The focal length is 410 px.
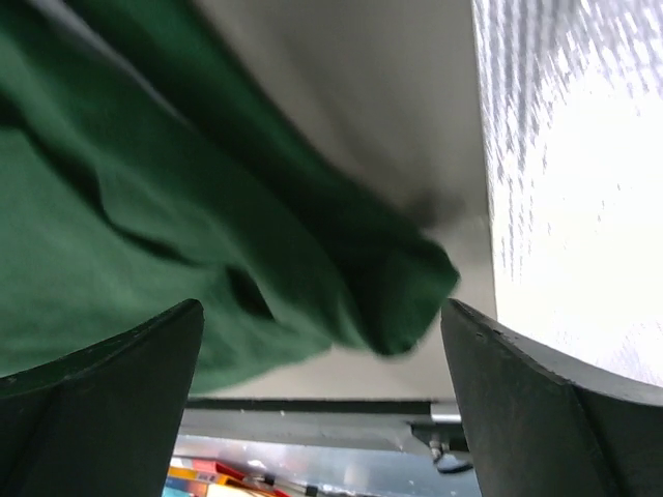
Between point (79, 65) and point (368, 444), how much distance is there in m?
0.425

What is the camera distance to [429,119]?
10.8 cm

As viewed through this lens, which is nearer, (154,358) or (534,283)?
(154,358)

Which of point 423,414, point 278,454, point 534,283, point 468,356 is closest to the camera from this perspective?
point 468,356

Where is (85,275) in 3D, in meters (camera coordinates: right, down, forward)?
(-0.103, 0.010, 0.168)

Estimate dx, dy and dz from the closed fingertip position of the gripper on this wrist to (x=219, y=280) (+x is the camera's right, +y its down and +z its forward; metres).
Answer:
(-0.039, -0.009, 0.006)

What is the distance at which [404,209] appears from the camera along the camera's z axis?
0.138 meters

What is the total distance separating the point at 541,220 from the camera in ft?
0.431

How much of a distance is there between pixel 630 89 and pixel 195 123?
4.40 inches

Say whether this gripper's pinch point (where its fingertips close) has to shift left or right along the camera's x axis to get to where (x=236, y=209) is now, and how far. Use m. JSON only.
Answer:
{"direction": "left", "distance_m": 0.023}

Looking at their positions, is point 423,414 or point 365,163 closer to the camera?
point 365,163

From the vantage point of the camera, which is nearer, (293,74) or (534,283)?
(293,74)

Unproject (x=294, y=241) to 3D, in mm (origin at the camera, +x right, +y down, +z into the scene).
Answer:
(-11, -3, 120)

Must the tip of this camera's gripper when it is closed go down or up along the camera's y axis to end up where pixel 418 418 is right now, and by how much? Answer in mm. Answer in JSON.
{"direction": "down", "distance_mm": 117}

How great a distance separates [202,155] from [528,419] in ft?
0.339

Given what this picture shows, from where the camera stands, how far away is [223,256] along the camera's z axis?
0.143m

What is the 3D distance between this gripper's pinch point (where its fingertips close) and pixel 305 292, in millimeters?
31

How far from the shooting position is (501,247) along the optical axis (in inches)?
5.73

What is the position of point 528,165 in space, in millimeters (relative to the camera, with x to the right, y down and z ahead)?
(56, -25, 114)

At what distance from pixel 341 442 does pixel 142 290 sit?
1.157 feet

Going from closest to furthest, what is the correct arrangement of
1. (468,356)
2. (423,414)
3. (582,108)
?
(582,108) → (468,356) → (423,414)

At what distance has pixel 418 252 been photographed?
133 millimetres

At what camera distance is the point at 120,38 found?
10.0 centimetres

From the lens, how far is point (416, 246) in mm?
135

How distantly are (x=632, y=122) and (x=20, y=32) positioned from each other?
15.0 centimetres

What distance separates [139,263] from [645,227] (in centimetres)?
17.5

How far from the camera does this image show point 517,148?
111 millimetres
